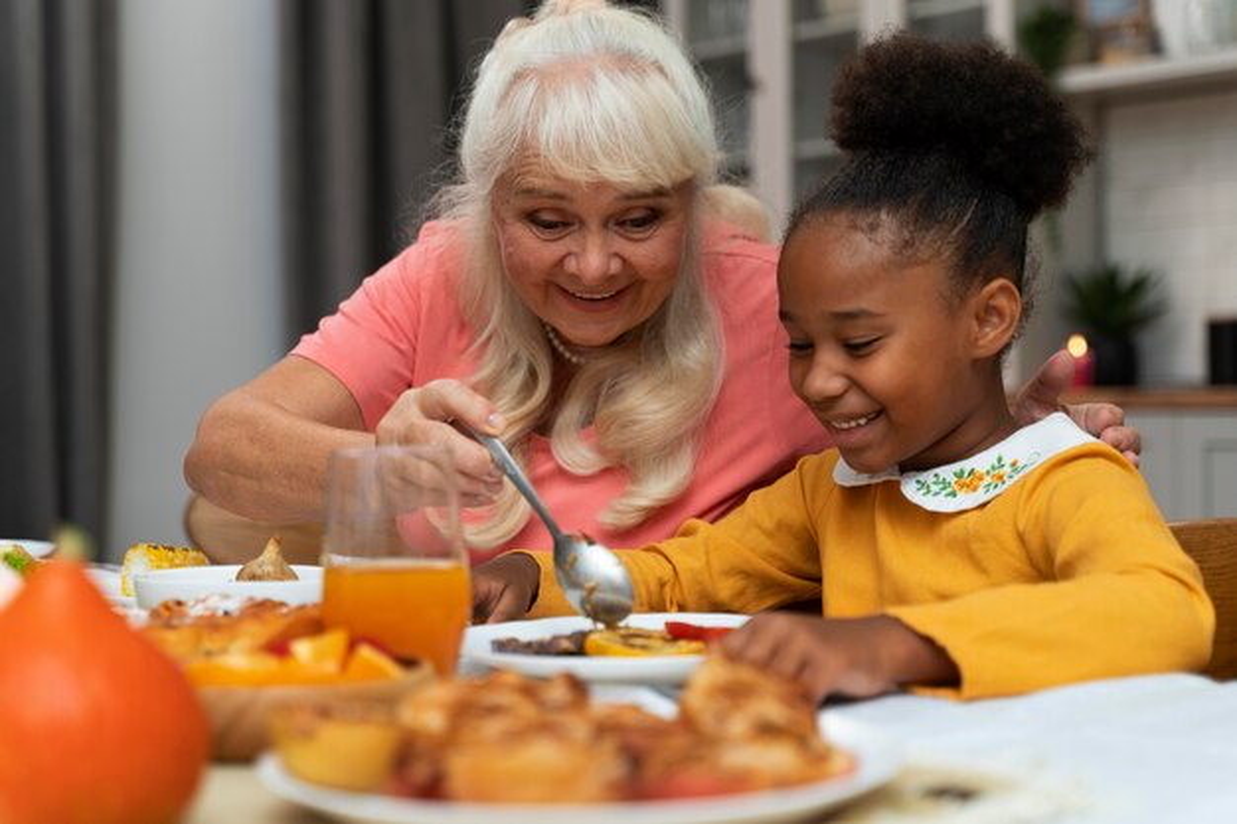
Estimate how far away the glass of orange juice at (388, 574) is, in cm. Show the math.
Edge pixels: (401, 446), (401, 659)
Real span ≈ 11.4 cm
Apparent span = 659 - 446 = 213 px
Focal length ≈ 1570 px
Depth = focal length · real span / apparent span = 1570 · 11.4 / 213 = 84.0 cm
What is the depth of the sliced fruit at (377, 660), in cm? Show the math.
Edge pixels: (343, 673), (405, 670)
Real span ≈ 2.9 cm
Apparent span = √((405 - 343)² + (673 - 670)²) = 62 px
Depth = focal length · real span / apparent span = 1570 · 2.9 / 62 = 73.4 cm
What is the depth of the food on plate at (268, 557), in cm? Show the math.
Edge pixels: (236, 576), (297, 576)
Real span ≈ 4.6 cm
Apparent span = 297 - 236 = 61 px
Depth = focal length · real span / apparent span = 1570 · 4.6 / 61 = 118.4 cm
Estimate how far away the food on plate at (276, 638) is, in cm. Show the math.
Edge pixels: (142, 629), (410, 668)
Real span ≈ 13.2 cm
Apparent span = √((410 - 142)² + (668 - 629)²) = 271 px
Depth = focal length · real span / apparent span = 1570 · 13.2 / 271 = 76.5 cm
